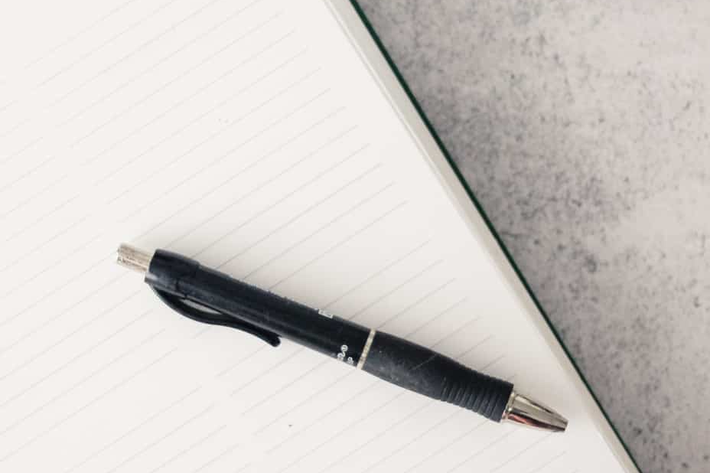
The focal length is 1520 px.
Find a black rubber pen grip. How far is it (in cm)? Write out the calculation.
Position in the image: (435, 376)
Edges: (368, 350), (506, 404)
Size in the image = √((506 - 368)² + (404 - 350)²) = 148 px
Physical size ≈ 4.2 cm
Depth = focal length · physical size / size in the image = 1520 · 4.2 / 148 = 43.1 cm
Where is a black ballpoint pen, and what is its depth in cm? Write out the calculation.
Position in the image: (330, 338)
Edges: (118, 257), (565, 426)
Size in the image = √((565 - 118)² + (426 - 257)²) = 478 px
Physical size ≈ 13.8 cm
Depth = focal length · physical size / size in the image = 1520 · 13.8 / 478 = 43.9 cm
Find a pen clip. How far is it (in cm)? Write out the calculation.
Position in the image: (213, 316)
Edges: (148, 285), (279, 341)
Size in the image = √((279 - 148)² + (341 - 285)²) = 142 px
Physical size ≈ 4.2 cm
Depth = focal length · physical size / size in the image = 1520 · 4.2 / 142 = 45.0 cm
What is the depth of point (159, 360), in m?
0.457
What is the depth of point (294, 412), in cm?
45.4
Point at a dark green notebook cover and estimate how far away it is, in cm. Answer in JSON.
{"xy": [568, 357], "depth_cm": 45.3}
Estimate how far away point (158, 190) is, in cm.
46.0
